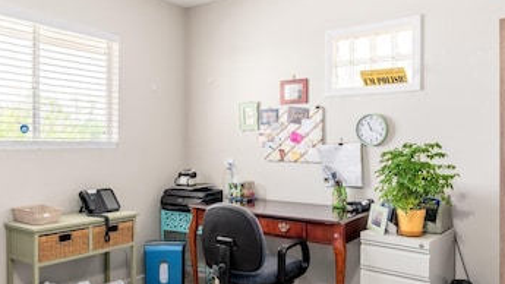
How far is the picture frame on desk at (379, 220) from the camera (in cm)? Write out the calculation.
Edges: (381, 203), (376, 231)
Real size: about 18.1 cm
Apparent size = sqrt((381 - 376)^2 + (231 - 203)^2) = 28 px
Focal length: about 450 px
Depth = focal length * real size / apparent size = 450 * 18.1 / 28 = 290.9 cm
